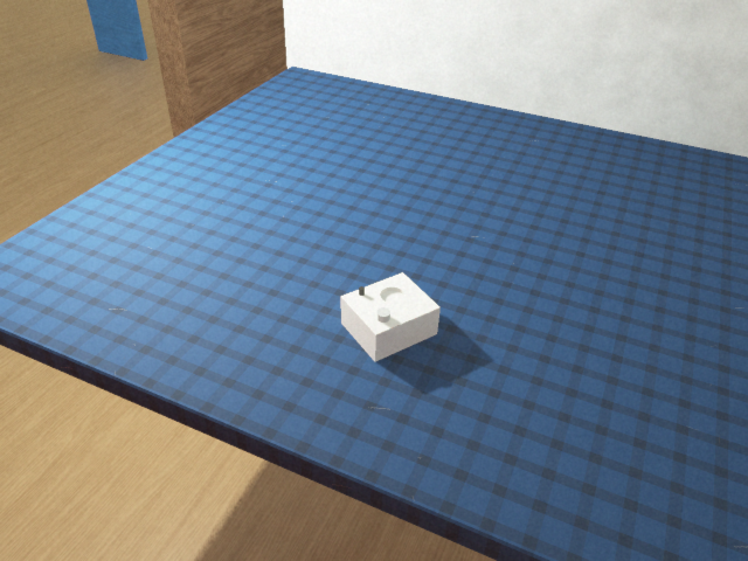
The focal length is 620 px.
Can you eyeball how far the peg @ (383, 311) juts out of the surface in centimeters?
0.8
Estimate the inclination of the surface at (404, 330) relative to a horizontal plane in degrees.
89
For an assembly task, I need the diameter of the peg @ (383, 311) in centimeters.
1.4
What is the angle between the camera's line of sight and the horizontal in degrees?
39
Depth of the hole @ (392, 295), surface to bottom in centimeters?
0.5
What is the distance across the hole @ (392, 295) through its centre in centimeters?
2.7
